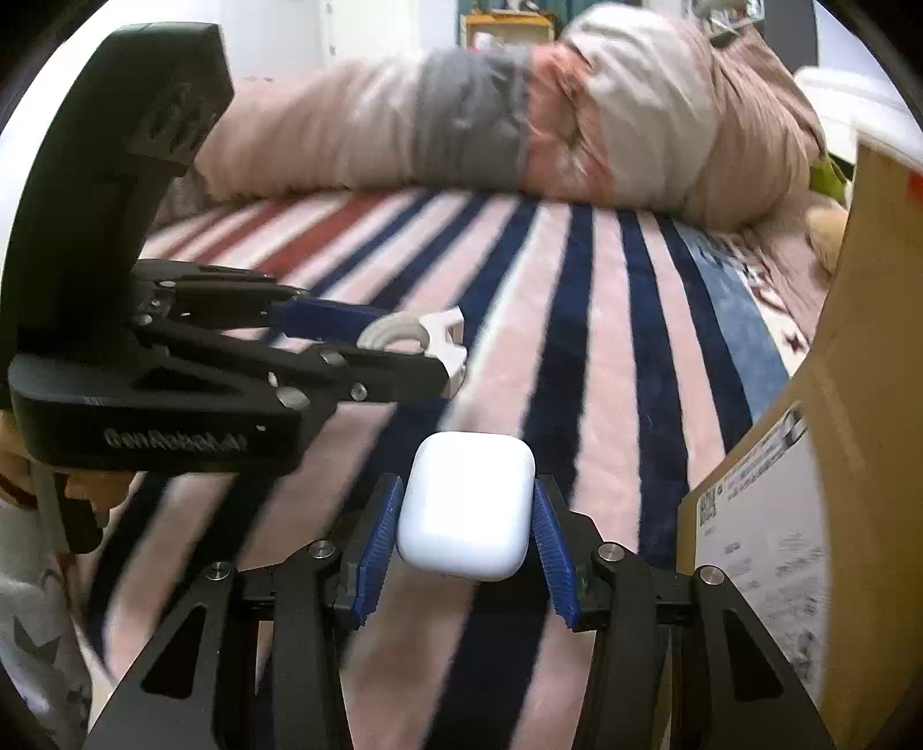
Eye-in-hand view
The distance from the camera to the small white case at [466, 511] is 10.2 centimeters.
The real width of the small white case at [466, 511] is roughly 4.0 centimeters.
